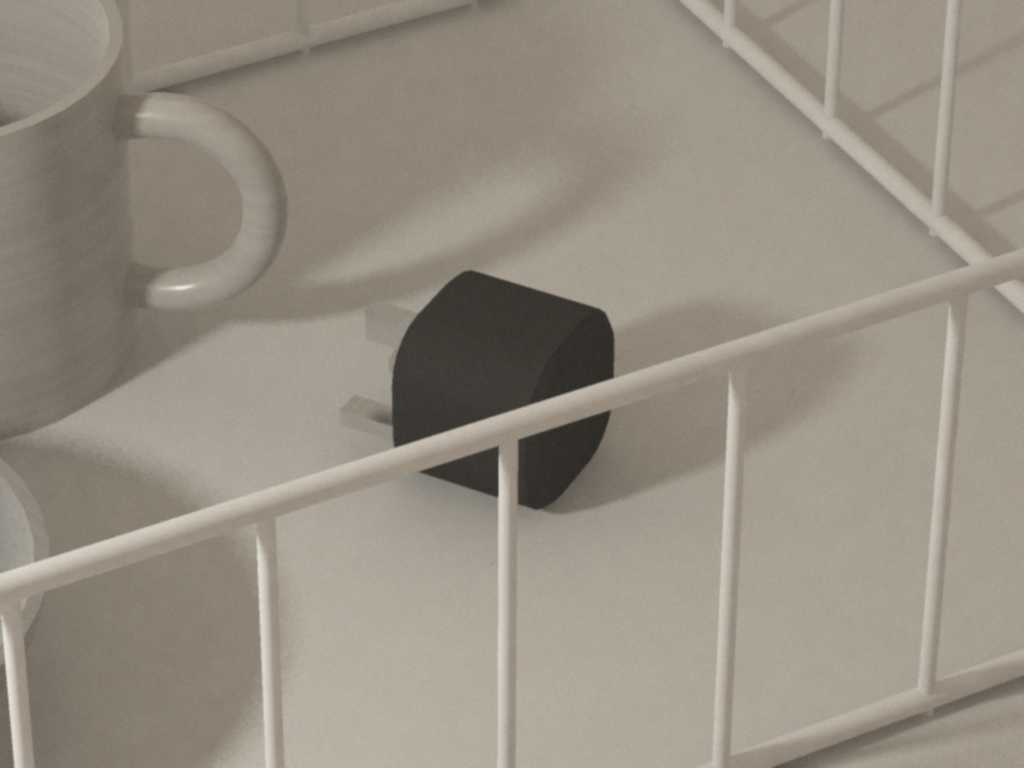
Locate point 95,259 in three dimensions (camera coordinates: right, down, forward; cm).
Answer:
(-9.0, -2.7, 90.3)

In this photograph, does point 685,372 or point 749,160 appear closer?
point 685,372

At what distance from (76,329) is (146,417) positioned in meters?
0.03

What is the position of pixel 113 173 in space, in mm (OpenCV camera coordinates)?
(-86, -46, 900)

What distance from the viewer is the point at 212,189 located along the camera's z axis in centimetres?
99.0

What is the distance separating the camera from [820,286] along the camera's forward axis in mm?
959

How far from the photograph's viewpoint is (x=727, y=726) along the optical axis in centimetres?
80.9

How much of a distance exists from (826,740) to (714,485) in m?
0.09

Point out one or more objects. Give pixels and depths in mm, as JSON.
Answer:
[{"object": "plug", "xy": [488, 374], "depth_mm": 870}]

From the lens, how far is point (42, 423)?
2.994 feet

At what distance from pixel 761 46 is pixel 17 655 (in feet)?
1.27

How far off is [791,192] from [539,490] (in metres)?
0.14

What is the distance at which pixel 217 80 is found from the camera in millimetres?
1029

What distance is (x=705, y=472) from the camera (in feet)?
2.96

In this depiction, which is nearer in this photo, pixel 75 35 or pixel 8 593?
pixel 8 593

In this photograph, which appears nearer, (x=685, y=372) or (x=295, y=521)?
(x=685, y=372)

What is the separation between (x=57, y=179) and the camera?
0.88 metres

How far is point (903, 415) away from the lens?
3.014ft
